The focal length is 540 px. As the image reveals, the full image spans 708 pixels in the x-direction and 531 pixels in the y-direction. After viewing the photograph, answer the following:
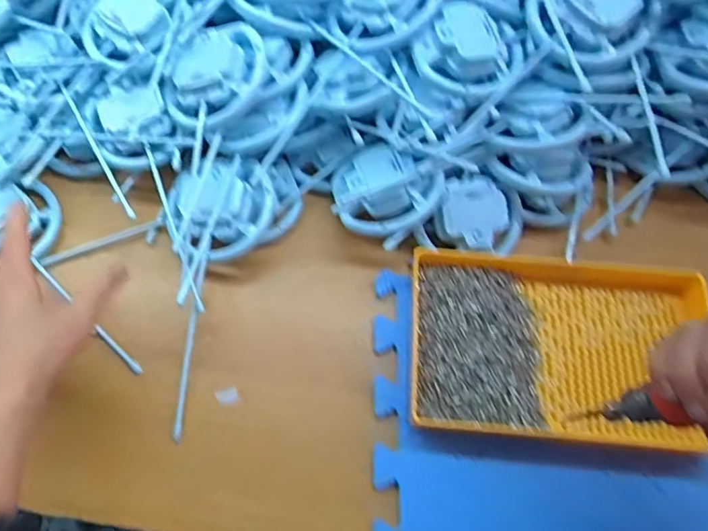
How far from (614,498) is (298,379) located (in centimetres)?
24.9

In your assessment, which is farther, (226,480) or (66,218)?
(66,218)

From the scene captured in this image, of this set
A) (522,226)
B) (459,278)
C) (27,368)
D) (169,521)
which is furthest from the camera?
(522,226)

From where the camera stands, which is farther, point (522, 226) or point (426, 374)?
point (522, 226)

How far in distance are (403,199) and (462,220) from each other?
0.199ft

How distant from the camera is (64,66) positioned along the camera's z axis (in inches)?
19.66

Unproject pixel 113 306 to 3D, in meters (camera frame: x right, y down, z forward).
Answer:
(-0.218, 0.037, 0.472)

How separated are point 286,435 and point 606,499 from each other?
23.6 cm

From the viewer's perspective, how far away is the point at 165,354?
0.46 metres

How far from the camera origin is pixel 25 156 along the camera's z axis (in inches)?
19.10

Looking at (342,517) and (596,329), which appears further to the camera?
(596,329)

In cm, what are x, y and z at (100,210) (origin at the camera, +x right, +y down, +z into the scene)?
(-25.7, -5.5, 52.7)

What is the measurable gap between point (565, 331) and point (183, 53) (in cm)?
42.0

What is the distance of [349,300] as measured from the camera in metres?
0.51

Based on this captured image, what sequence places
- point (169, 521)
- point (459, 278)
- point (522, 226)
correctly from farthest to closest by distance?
point (522, 226), point (459, 278), point (169, 521)

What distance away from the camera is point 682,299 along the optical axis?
0.51 m

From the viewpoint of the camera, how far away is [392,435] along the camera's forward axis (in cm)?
44.4

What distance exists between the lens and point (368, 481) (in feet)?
1.41

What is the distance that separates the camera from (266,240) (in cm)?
48.8

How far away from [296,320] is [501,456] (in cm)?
20.6

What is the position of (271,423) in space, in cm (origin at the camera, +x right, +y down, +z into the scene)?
(-6.9, 13.2, 44.7)

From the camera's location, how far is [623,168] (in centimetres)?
57.8

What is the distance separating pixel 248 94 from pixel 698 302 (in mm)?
438
